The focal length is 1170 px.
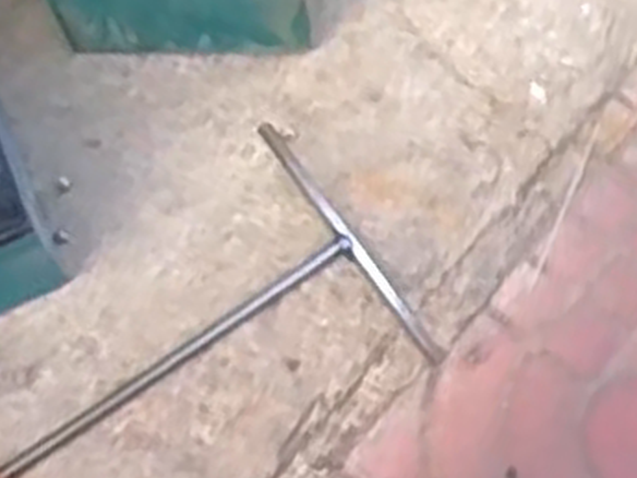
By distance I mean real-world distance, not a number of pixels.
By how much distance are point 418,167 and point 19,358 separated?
0.948 ft

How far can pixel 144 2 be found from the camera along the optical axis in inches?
31.36

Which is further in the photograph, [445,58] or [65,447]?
[445,58]

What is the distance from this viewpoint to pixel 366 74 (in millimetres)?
844

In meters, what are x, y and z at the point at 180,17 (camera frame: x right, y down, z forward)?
(-0.095, -0.153, 0.810)

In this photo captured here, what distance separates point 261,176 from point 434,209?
12.1cm

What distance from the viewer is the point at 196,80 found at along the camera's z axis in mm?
846

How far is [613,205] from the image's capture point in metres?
0.836

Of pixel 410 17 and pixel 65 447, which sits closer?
pixel 65 447

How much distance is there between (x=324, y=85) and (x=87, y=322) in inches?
9.26

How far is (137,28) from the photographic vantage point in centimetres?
83.1

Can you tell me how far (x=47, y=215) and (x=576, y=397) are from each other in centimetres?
37.2

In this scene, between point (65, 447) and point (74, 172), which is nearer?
point (65, 447)

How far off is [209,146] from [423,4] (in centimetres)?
19.9

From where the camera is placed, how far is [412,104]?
0.831m

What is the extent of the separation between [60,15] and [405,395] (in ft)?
1.168

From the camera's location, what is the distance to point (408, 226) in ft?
2.585

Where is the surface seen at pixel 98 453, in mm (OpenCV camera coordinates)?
(-131, 128, 720)

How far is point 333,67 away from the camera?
848mm

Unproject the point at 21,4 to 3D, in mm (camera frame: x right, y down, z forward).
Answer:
(-219, -173, 872)

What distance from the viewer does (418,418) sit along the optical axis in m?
0.770
